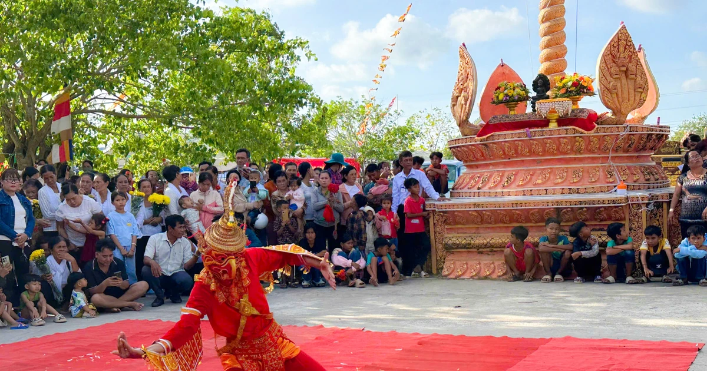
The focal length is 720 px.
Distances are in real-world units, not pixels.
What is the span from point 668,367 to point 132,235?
6069 mm

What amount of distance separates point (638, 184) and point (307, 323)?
5287mm

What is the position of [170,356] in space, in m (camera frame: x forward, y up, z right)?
(3.69, -0.88, -0.94)

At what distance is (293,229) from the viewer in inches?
361

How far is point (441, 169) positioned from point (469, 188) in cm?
71

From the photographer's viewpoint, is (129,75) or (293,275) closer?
(293,275)

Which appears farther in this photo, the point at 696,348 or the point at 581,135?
the point at 581,135

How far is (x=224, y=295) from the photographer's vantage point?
12.9ft

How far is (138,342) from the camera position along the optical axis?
20.3 feet

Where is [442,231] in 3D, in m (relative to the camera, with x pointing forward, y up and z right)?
(9.74, -0.63, 1.21)

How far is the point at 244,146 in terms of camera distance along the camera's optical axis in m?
14.5

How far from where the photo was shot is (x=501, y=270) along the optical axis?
9.22 metres

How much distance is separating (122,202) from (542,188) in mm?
5457

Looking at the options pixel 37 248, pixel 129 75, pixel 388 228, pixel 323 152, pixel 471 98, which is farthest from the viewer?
pixel 323 152

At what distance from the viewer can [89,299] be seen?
788 cm

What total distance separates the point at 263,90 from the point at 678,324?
10075mm

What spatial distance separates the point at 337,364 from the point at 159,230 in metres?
4.55

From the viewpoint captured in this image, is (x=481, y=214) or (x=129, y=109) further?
(x=129, y=109)

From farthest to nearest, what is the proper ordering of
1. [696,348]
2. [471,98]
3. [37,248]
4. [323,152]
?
1. [323,152]
2. [471,98]
3. [37,248]
4. [696,348]

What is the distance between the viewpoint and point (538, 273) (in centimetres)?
892

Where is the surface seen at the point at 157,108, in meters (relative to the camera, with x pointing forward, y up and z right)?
(15.01, 1.60, -4.09)

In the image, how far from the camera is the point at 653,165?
10250 millimetres

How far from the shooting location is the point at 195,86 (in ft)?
46.3
